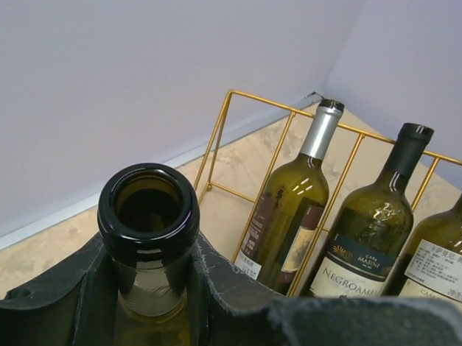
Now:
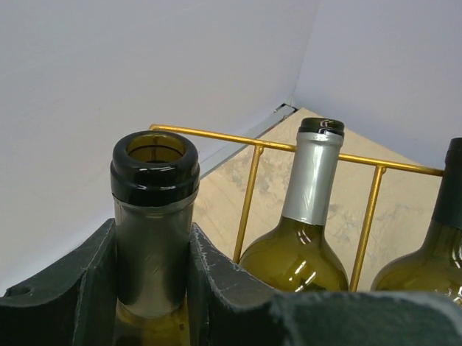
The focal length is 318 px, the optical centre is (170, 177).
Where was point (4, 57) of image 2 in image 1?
[149, 33]
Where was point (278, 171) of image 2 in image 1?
[300, 142]
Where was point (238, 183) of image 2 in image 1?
[268, 146]
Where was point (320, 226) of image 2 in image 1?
[320, 160]
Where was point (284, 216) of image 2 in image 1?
[301, 152]
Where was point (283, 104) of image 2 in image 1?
[313, 93]
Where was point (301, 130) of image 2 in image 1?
[319, 105]
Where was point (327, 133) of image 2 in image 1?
[334, 108]
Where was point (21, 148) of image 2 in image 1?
[138, 92]
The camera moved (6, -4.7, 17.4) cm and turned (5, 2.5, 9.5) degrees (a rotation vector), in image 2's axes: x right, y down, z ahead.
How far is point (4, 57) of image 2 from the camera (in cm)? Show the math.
In image 1: (149, 33)
Lens distortion: small
With the camera's turn undone = (149, 33) rotated by (-5, -2.5, -9.5) degrees = (115, 71)
Disparity in x = 115 − 4 = 111 px
Pixels from centre = 115 − 170 = -55 px
Depth = (focal length × move right − pixels from centre × move ahead) / disparity = (318 × 6 − (-55) × 17.4) / 111 = (1908 − (-957)) / 111 = 2865 / 111 = 25.8 cm
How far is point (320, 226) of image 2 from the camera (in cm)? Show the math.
In image 1: (320, 160)
Lens distortion: small
With the camera's turn undone = (320, 160) rotated by (-5, -2.5, -9.5) degrees = (300, 165)
Disparity in y = 165 − 226 = -61 px
Pixels from centre = 165 − 177 = -12 px
Depth = (focal length × move down − pixels from centre × move ahead) / disparity = (318 × (-4.7) − (-12) × 17.4) / (-61) = (-1494.6 − (-208.8)) / (-61) = -1285.8 / (-61) = 21.1 cm
